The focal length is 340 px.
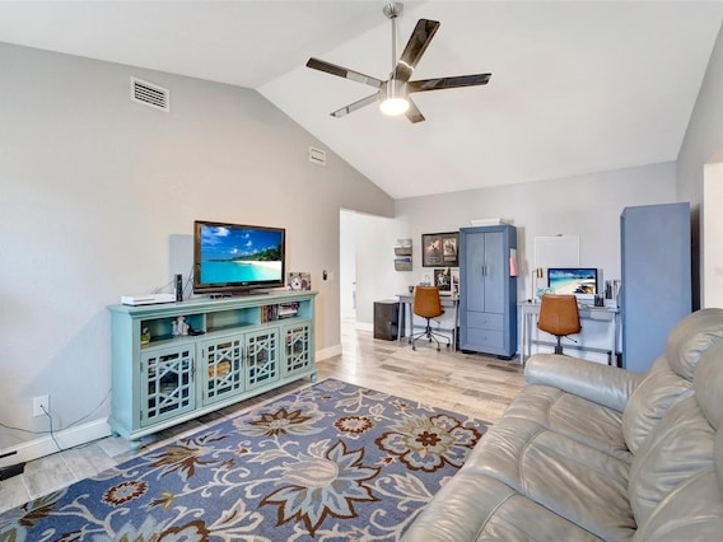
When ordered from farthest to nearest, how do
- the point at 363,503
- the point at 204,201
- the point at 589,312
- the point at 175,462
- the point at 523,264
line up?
the point at 523,264 → the point at 589,312 → the point at 204,201 → the point at 175,462 → the point at 363,503

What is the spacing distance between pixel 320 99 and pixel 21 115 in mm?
2378

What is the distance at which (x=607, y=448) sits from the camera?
1471 mm

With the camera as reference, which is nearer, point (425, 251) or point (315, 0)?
point (315, 0)

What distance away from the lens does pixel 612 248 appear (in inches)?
161

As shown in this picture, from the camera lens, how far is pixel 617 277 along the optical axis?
407 cm

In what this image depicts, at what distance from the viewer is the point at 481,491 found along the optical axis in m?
1.12

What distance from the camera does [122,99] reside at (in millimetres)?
2527

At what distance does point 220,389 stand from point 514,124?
376 centimetres

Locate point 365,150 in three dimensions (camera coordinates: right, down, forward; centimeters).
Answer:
(5, -156, 437)

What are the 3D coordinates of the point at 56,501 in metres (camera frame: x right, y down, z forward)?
(-1.62, 1.23, 1.74)

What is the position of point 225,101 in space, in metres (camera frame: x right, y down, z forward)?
(-1.32, -1.64, 3.21)

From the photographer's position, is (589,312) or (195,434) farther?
(589,312)

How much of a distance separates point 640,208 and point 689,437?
2.74 metres

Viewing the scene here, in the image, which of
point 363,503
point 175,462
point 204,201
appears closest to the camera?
point 363,503

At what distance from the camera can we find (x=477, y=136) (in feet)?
12.4

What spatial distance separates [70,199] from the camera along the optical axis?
2.27m

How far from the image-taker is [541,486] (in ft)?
3.86

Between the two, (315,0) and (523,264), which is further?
(523,264)

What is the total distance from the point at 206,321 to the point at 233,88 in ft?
7.45

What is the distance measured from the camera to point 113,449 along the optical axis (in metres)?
2.26

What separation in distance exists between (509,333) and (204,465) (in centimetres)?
372

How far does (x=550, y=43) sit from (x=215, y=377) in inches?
142
